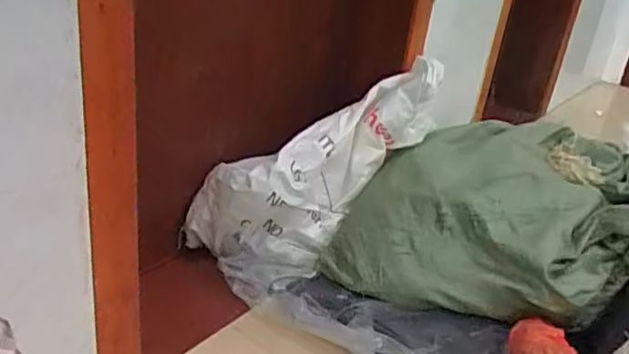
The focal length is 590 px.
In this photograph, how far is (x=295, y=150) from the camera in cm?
122.1

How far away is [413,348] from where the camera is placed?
1.114m

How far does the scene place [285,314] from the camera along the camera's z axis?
1252 millimetres

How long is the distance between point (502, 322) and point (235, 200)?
0.610m

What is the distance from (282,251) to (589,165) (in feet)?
2.403

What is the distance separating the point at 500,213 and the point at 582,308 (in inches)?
9.19

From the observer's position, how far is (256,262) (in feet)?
4.304

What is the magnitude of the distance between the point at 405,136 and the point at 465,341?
1.555 ft

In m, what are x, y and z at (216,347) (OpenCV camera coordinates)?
(-0.197, 0.341, 1.190)

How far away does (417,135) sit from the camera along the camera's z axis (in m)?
1.302

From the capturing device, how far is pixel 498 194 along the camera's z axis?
1204mm

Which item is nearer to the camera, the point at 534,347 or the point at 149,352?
the point at 534,347

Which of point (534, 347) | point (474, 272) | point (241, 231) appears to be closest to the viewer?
point (534, 347)

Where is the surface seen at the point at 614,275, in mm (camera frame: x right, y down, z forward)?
(586, 191, 1157)

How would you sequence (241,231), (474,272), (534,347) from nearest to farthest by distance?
1. (534,347)
2. (474,272)
3. (241,231)

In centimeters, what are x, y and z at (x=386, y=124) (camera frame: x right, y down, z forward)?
(17.6, -12.9, 145.4)

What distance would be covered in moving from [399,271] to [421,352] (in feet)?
0.604

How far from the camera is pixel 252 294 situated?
50.93 inches

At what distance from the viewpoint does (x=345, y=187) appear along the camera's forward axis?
142.4cm

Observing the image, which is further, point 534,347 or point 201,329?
point 201,329

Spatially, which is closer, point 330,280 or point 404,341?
point 404,341

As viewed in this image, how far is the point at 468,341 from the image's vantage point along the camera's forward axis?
111.7cm

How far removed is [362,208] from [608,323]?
0.528 meters
